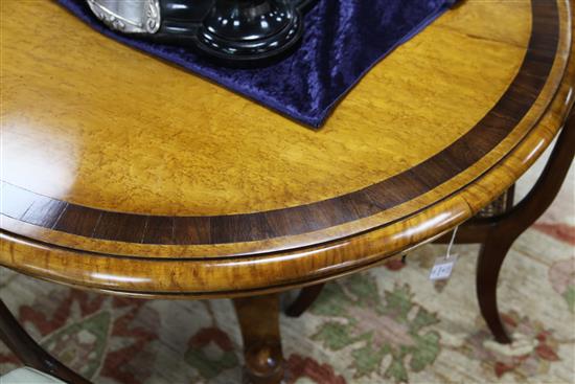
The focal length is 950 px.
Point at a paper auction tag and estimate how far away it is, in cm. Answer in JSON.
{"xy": [444, 263], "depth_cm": 159.2}
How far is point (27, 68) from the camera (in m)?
1.466
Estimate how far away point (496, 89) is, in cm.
143.1
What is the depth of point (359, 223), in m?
1.273
